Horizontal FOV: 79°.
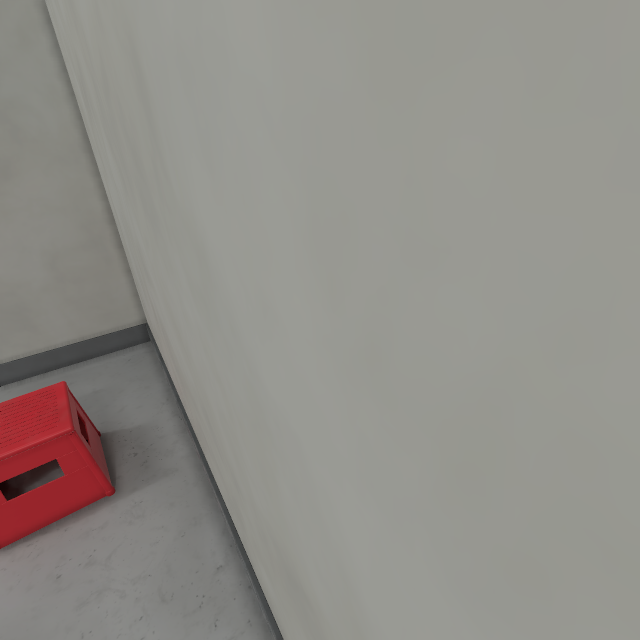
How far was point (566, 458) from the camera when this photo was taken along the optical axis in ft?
0.28

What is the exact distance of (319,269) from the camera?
15.9 centimetres

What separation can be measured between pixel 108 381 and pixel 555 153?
74.88 inches

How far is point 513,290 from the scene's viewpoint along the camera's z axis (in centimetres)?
8.3

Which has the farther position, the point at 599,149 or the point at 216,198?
the point at 216,198

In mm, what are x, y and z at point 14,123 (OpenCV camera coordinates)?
(-1113, -716, 1401)

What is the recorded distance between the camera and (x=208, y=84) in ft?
0.68

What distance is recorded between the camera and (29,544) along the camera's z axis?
1043 millimetres

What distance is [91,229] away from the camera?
165.3 centimetres

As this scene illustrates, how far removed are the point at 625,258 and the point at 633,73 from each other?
2.7 cm

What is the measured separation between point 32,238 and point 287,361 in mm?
1792

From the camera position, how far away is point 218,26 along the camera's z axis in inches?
6.83

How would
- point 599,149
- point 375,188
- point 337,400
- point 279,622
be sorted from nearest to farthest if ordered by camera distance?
point 599,149 → point 375,188 → point 337,400 → point 279,622

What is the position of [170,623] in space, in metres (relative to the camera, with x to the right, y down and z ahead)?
(-0.334, 0.678, 0.859)

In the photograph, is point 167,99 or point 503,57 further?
point 167,99

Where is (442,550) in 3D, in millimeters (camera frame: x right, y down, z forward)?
(45, 84, 140)

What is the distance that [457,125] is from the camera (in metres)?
0.08

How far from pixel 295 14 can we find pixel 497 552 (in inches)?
6.93

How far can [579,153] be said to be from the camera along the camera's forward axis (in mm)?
65

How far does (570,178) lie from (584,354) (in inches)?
1.30

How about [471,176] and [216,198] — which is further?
[216,198]

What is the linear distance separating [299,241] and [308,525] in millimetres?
239

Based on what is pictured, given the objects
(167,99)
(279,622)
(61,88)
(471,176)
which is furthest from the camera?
(61,88)
